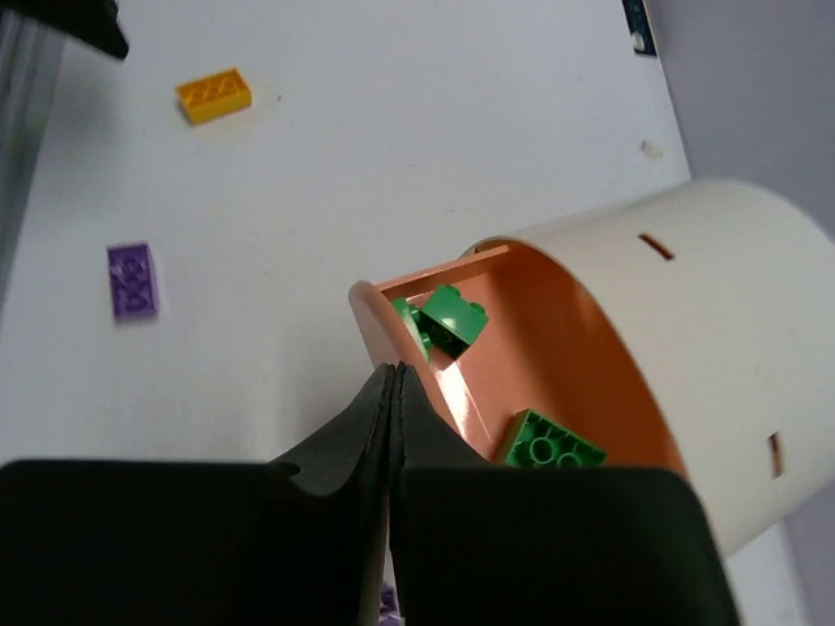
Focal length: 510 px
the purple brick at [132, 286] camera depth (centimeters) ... 42
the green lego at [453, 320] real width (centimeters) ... 3
